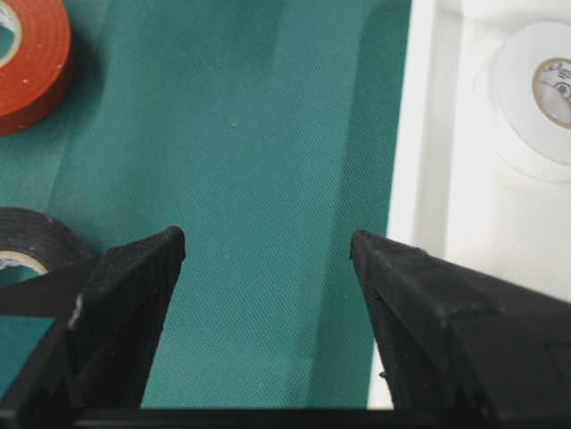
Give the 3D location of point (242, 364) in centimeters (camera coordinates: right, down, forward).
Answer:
(-1.6, 5.8, 23.7)

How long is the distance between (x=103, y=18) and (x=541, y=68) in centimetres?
20.6

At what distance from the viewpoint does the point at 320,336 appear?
9.64 inches

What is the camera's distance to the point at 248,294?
244mm

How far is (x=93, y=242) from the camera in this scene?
237mm

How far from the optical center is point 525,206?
10.89 inches

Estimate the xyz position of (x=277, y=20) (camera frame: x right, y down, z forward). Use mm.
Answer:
(-2, -97, 277)

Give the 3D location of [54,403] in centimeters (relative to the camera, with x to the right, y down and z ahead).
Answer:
(-3.2, 2.5, 8.1)

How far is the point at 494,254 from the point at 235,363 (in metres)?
0.13

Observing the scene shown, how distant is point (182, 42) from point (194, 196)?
7.3cm

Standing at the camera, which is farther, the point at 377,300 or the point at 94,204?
the point at 94,204

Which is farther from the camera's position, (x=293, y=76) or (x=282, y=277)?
(x=293, y=76)

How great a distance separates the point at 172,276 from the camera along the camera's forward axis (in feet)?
0.46

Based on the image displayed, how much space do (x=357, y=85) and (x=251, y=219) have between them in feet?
0.28

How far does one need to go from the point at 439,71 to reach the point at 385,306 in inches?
7.41

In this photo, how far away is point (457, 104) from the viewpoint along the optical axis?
284 millimetres

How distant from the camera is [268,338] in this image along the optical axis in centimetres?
24.1

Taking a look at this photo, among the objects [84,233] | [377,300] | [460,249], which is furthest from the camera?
[460,249]

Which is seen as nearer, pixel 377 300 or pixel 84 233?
pixel 377 300

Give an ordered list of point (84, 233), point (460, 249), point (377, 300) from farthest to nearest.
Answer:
point (460, 249) → point (84, 233) → point (377, 300)

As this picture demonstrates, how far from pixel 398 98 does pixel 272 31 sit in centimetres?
6.8

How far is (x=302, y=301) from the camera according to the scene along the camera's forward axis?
24.7cm

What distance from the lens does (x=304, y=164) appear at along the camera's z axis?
10.32 inches
